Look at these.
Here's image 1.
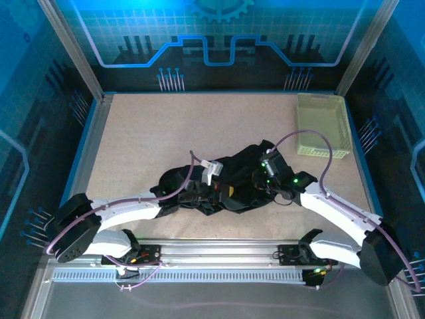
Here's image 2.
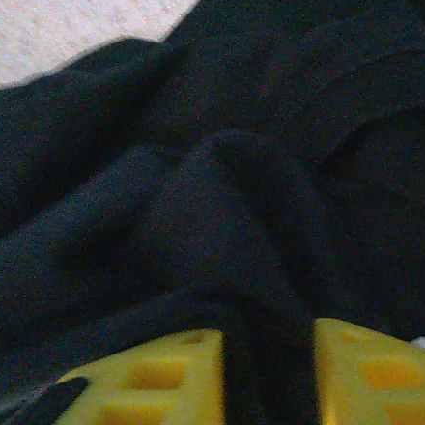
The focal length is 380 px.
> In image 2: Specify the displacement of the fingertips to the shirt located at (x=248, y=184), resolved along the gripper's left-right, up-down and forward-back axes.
Left 0.9 cm, up 1.6 cm, forward 5.6 cm
